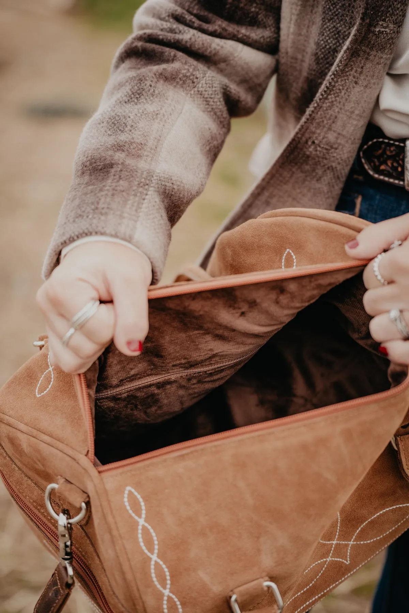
Q: What's the z-distance of the silver buckle hardware located at (65, 530) from the camera? Report lengths in centimeters. Just the number.
A: 34.1
Q: Work out which of the stacked ring on finger located at (80, 320) and the spot at pixel (245, 323) is closer to the camera.
A: stacked ring on finger located at (80, 320)
Q: Which has more distance from the camera: the spot at pixel (202, 95) or the metal d-ring located at (56, 515)?
A: spot at pixel (202, 95)
Q: Could you estimate how far the spot at pixel (388, 174) is from the camera? Report lengths in centimeters. Just the number.
A: 44.0
Q: How long would a straight line from the metal d-ring located at (56, 515) to the stacked ring on finger located at (80, 320) be? Report lengths in centimeters. Just the number.
A: 11.6
Q: What's the range from the camera to the spot at pixel (386, 470)? Report lengths in centimeters. Just the number.
A: 42.9
Q: Could you work out the distance between the spot at pixel (245, 323) and the silver buckle hardware located at (65, 530)? Report lengths in centimeters. Just the number.
A: 16.3
